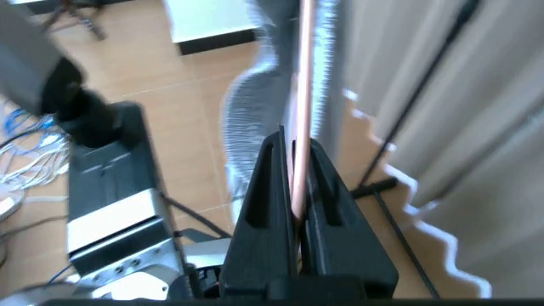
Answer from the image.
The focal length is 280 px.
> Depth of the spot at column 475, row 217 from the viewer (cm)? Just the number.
93.1
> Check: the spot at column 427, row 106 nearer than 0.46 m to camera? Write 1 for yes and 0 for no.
0
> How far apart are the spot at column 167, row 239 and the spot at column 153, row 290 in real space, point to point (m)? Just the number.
0.074
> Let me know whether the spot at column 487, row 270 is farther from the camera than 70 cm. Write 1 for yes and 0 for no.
1
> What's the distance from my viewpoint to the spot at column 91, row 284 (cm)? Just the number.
39.0
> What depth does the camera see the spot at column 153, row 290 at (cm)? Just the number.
37.1
